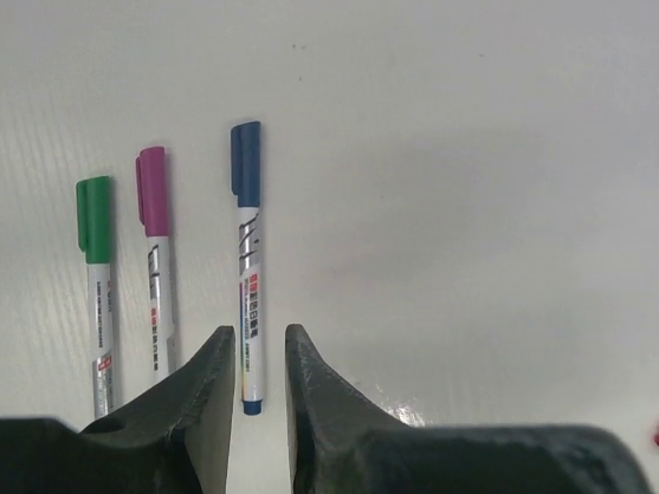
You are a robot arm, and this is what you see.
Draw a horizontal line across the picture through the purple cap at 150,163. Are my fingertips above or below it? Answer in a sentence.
The fingertips appear below the purple cap at 150,163 in the picture.
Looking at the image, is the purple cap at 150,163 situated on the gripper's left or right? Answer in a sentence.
In the photo, the purple cap at 150,163 is found to the left of the gripper.
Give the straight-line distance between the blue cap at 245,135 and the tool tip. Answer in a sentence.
Distance from the claw tips to the blue cap at 245,135 is estimated at 10.8 cm.
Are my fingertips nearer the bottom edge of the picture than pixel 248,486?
No.
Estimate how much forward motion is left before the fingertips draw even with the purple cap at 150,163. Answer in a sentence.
The forward distance from the fingertips along the gripper's axis to the purple cap at 150,163 is 9.6 cm.
